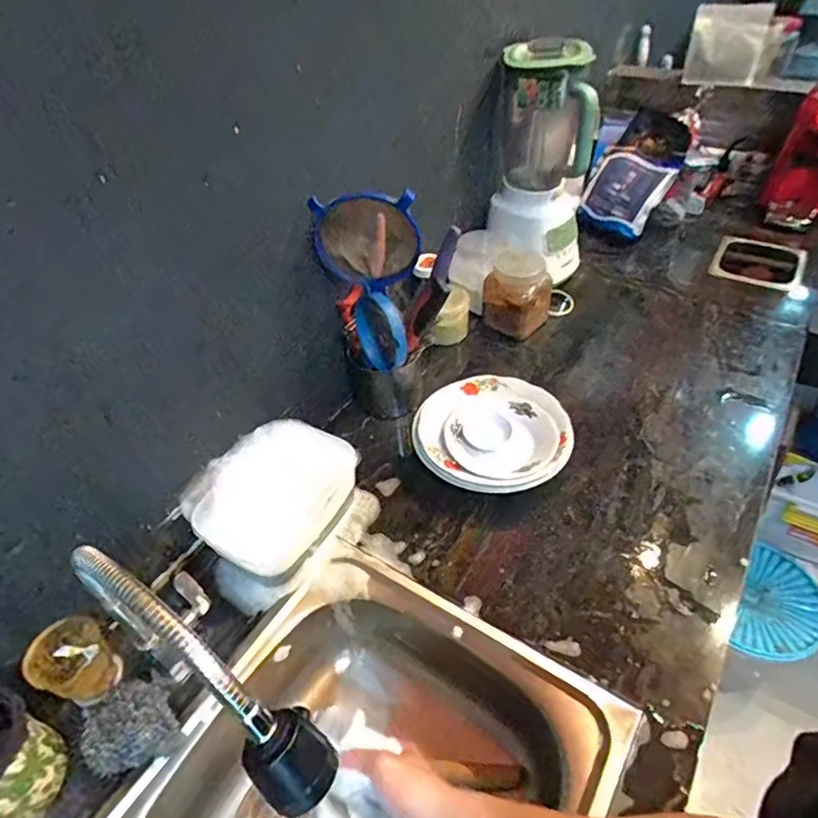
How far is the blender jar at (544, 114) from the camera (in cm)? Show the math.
Edge pixels: (548, 37), (548, 191)
Physical size ≈ 25.1 cm
Apparent size = 191 - 37 = 154 px
Focal length ≈ 550 px
Depth = focal length × physical size / apparent size = 550 × 25.1 / 154 = 89.6 cm
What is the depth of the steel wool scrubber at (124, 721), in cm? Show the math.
Edge pixels: (78, 748), (172, 711)
Physical size ≈ 10.1 cm
Apparent size = √((172 - 78)² + (748 - 711)²) = 101 px
Depth = focal length × physical size / apparent size = 550 × 10.1 / 101 = 55.0 cm
